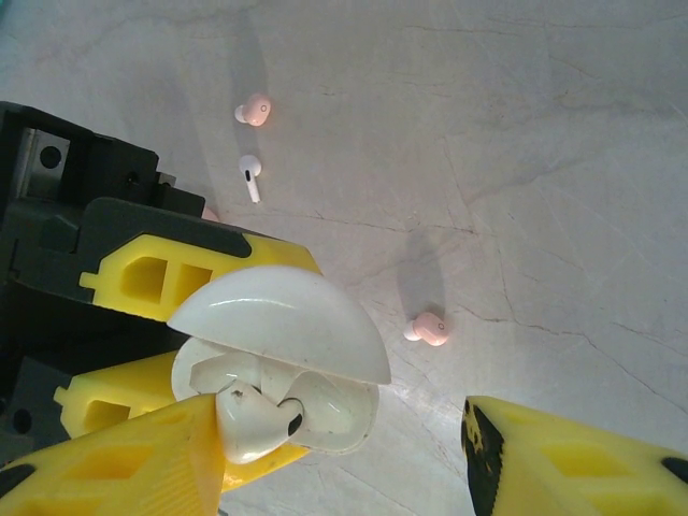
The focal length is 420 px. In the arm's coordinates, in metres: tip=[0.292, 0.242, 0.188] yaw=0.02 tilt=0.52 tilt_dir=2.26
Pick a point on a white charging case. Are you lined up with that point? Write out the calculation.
White charging case: pixel (282, 324)
Going straight down, the gripper lands at: (345, 418)
Offset right in the image: about -0.008 m
Offset up in the image: about 0.024 m
Image right, in the arm's axes = (cos(yaw), sin(yaw)) = (cos(0.02), sin(0.02)) = (1.000, 0.020)
Image up, in the arm's axes = (-sin(yaw), cos(yaw)) = (-0.020, 1.000)
Move = offset right * image right + offset up * image up = -0.008 * (1.000, 0.020) + 0.024 * (-0.020, 1.000) = (-0.008, 0.024) m
Target = tip + move = (0.292, 0.242) + (-0.008, 0.024) = (0.284, 0.266) m
Distance to move = sqrt((-0.008)^2 + 0.024^2) = 0.025 m
Lined up (within 0.02 m)? 0.025 >= 0.02, so no
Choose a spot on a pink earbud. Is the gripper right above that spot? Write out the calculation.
Pink earbud: pixel (430, 330)
Going straight down, the gripper lands at: (345, 418)
Offset right in the image: about -0.005 m (as if seen from straight overhead; perspective puts the point's pixel right of the landing spot)
Offset up in the image: about -0.016 m (as if seen from straight overhead; perspective puts the point's pixel above the landing spot)
Image right, in the arm's axes = (cos(yaw), sin(yaw)) = (cos(0.02), sin(0.02)) = (1.000, 0.020)
Image up, in the arm's axes = (-sin(yaw), cos(yaw)) = (-0.020, 1.000)
Move = offset right * image right + offset up * image up = -0.005 * (1.000, 0.020) + (-0.016) * (-0.020, 1.000) = (-0.005, -0.016) m
Target = tip + move = (0.292, 0.242) + (-0.005, -0.016) = (0.287, 0.226) m
Distance to move = sqrt((-0.005)^2 + (-0.016)^2) = 0.017 m
Lined up (within 0.02 m)? 0.017 < 0.02, so yes
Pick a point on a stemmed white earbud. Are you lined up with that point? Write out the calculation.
Stemmed white earbud: pixel (249, 175)
Going straight down, the gripper lands at: (345, 418)
Offset right in the image: about -0.126 m
Offset up in the image: about 0.083 m
Image right, in the arm's axes = (cos(yaw), sin(yaw)) = (cos(0.02), sin(0.02)) = (1.000, 0.020)
Image up, in the arm's axes = (-sin(yaw), cos(yaw)) = (-0.020, 1.000)
Move = offset right * image right + offset up * image up = -0.126 * (1.000, 0.020) + 0.083 * (-0.020, 1.000) = (-0.128, 0.080) m
Target = tip + move = (0.292, 0.242) + (-0.128, 0.080) = (0.164, 0.322) m
Distance to move = sqrt((-0.128)^2 + 0.080^2) = 0.151 m
Lined up (within 0.02 m)? 0.151 >= 0.02, so no
